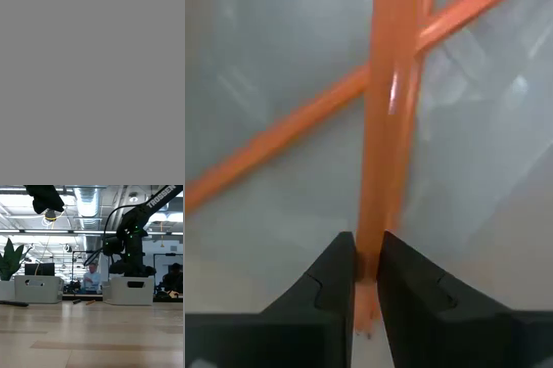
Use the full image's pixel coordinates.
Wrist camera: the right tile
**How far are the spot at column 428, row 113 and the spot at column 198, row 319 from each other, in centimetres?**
The spot at column 428, row 113 and the spot at column 198, row 319 sit about 9.4 cm from each other.

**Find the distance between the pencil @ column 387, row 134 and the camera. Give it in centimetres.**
Seen from the camera, the pencil @ column 387, row 134 lies at a depth of 10.3 cm.

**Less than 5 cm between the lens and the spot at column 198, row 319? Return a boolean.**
True

